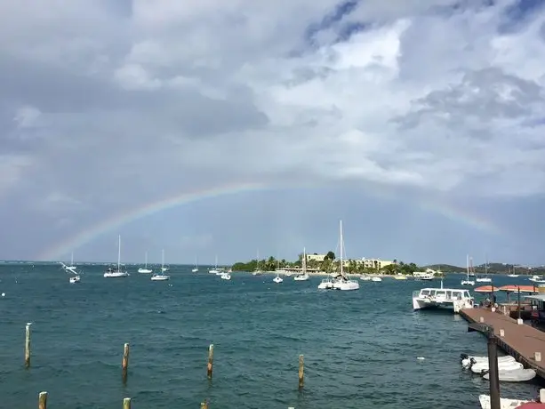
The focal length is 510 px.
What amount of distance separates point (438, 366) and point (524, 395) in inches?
383

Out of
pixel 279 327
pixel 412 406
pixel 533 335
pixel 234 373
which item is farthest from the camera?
pixel 279 327

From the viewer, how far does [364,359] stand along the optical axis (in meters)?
41.4

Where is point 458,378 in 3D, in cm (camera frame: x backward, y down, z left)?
(-3366, 1142, -1221)

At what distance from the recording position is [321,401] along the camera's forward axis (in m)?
28.6

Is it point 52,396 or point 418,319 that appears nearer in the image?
point 52,396

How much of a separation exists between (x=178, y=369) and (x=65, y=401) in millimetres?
9647

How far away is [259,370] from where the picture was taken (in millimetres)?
37438

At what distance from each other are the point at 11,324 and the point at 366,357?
144ft

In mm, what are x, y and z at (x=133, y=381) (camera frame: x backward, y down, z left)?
(-33031, 11434, 8941)

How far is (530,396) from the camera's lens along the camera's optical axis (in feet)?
92.3

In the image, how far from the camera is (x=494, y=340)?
13.8 metres

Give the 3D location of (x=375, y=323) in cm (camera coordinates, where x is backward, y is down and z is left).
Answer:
(-6756, 1565, -1360)

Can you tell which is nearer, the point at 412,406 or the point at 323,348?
the point at 412,406

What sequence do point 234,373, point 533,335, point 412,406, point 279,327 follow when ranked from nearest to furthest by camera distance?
point 412,406 < point 234,373 < point 533,335 < point 279,327

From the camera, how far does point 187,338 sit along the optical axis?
52.9 meters

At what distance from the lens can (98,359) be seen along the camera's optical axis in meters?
40.4

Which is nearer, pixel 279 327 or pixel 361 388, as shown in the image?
pixel 361 388

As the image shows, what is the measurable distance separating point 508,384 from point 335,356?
15.2 meters

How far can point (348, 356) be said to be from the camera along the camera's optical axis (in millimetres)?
42625

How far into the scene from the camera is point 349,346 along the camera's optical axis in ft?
159

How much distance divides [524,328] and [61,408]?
4085cm

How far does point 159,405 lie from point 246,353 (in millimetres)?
17194
